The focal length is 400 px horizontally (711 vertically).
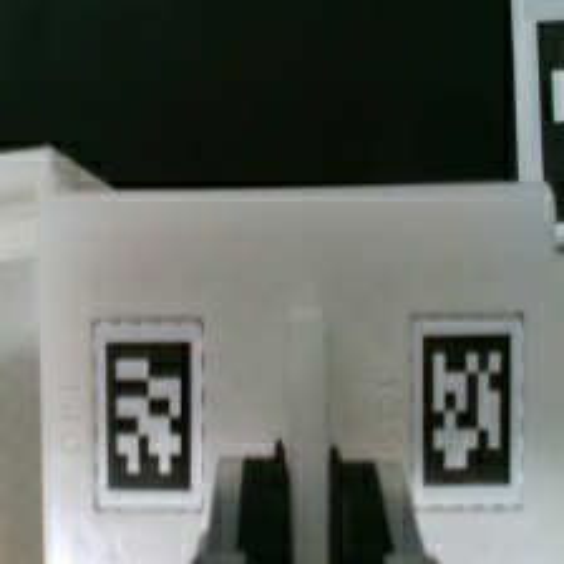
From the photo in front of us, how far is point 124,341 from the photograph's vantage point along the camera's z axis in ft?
0.28

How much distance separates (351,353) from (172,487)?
0.136ft

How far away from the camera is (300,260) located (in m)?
0.08

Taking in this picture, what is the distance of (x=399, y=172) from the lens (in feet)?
0.54

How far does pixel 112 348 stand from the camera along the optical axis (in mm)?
84

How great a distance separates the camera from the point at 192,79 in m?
0.16

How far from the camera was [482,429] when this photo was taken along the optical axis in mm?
85

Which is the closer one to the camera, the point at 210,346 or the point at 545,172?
the point at 210,346

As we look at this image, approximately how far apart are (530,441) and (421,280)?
30 millimetres

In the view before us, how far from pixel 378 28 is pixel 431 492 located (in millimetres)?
113

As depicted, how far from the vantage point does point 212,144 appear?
157 millimetres

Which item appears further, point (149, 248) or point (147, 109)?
point (147, 109)

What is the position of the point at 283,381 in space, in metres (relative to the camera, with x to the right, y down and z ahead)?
(-0.001, 0.012, 0.084)

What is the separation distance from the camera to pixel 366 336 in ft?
0.28

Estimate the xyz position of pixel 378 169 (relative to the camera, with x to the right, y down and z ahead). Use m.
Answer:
(0.038, -0.025, 0.162)

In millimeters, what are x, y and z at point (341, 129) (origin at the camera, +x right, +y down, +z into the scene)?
(22, -34, 161)

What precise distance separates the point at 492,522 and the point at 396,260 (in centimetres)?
3.8

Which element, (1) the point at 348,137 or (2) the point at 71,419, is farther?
(1) the point at 348,137

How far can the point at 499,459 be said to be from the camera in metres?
0.09

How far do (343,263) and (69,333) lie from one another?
0.190 feet

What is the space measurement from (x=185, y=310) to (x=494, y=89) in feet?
0.47
